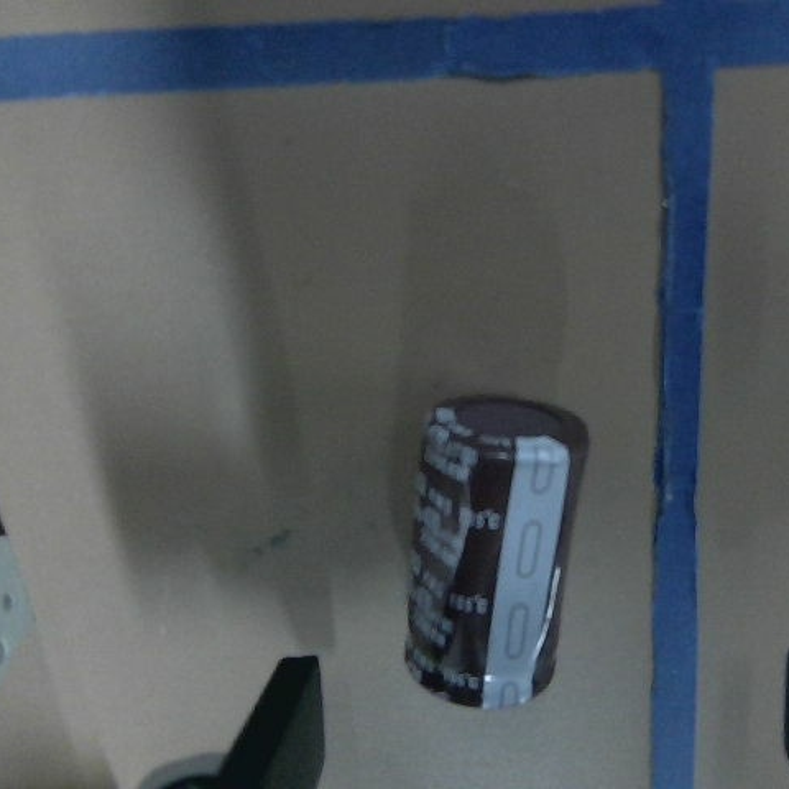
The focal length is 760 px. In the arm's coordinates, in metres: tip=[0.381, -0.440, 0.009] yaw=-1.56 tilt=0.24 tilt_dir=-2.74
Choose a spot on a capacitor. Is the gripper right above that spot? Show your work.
Capacitor: at (503, 459)
Going straight down, the gripper lands at: (538, 638)
Error right in the image ≈ -0.010 m
Error up in the image ≈ 0.057 m
Image right, in the arm's axes = (cos(yaw), sin(yaw)) = (cos(-1.56), sin(-1.56)) = (0.011, -1.000)
Image up, in the arm's axes = (-sin(yaw), cos(yaw)) = (1.000, 0.011)
Move = error right × image right + error up × image up = -0.010 × (0.011, -1.000) + 0.057 × (1.000, 0.011) = (0.057, 0.011) m
New position = tip + move = (0.381, -0.440) + (0.057, 0.011) = (0.438, -0.429) m
Length of the move = √(0.057² + 0.011²) = 0.058 m
Lined up (within 0.02 m)? 0.058 ≥ 0.02, so no
